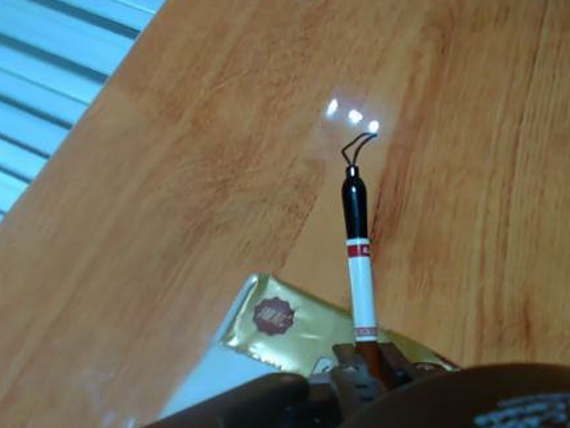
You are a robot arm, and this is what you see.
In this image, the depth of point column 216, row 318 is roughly 33.1 cm.
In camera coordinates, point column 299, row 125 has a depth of 39.2 cm.
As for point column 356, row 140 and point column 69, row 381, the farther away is point column 356, row 140.
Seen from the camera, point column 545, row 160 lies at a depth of 38.4 cm.
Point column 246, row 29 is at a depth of 43.0 cm.
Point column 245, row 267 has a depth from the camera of 34.6 cm.
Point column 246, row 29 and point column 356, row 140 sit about 12.0 cm from each other.
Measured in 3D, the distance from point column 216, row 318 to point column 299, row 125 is 14.0 cm.
